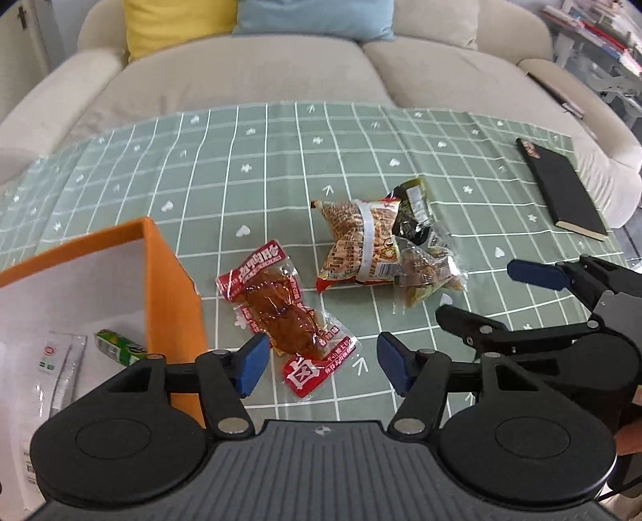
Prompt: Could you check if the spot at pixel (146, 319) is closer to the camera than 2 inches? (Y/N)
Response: N

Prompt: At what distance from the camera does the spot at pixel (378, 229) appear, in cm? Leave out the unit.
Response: 24.0

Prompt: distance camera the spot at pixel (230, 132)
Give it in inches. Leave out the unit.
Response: 15.3

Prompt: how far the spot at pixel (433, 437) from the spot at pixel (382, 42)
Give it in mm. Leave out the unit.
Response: 865

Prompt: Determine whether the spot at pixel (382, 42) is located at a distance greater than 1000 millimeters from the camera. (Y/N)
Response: N

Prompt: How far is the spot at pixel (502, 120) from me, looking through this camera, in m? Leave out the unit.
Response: 0.476

